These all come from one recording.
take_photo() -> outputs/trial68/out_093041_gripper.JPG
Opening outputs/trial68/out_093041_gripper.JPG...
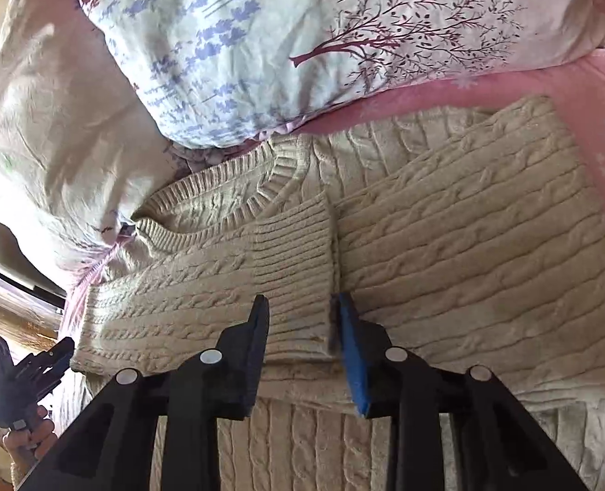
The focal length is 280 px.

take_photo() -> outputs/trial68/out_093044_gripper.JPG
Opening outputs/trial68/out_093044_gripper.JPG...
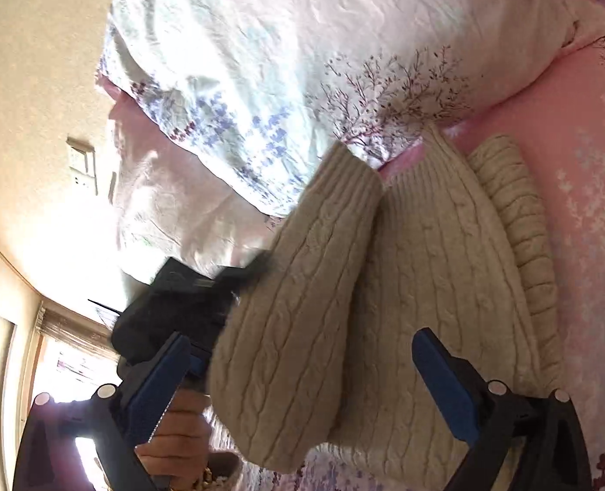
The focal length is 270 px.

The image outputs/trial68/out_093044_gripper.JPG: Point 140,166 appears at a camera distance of 31.6 cm.
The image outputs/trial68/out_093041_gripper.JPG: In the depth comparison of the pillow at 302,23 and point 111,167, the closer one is the pillow at 302,23.
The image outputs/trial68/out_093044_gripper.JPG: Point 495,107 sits 14.2 cm from the camera.
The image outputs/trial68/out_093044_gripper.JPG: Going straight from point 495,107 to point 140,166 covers 40.9 cm.
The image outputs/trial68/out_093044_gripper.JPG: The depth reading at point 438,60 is 11.9 cm.
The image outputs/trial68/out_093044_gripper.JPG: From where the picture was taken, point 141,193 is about 34.4 cm away.
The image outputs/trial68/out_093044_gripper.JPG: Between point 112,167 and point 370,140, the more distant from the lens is point 112,167.
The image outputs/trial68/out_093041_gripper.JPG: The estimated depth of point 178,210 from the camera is 26.7 cm.
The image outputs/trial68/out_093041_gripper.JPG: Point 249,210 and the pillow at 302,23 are 13.1 cm apart.
